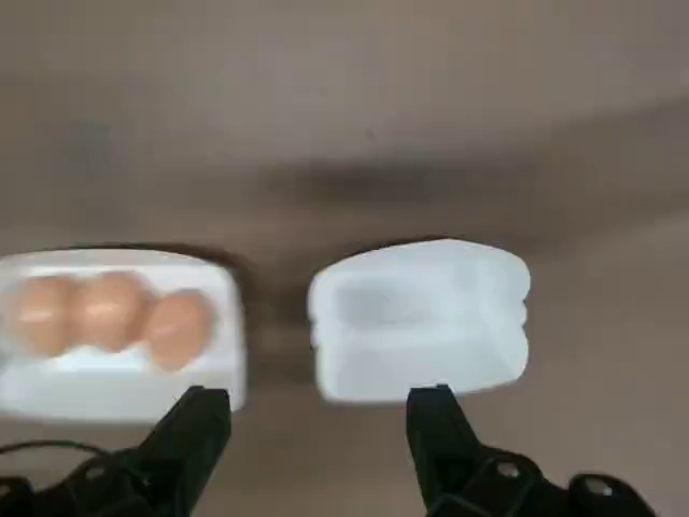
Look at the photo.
[INFO] the spot at (x=415, y=500) camera depth: 37 centimetres
[INFO] the white snack box at (x=419, y=318) camera range: 32 centimetres
[INFO] distance the egg box at (x=113, y=329) to the white snack box at (x=419, y=318): 22 centimetres
[INFO] 3D dist the spot at (x=116, y=339) to the spot at (x=213, y=153): 14 centimetres
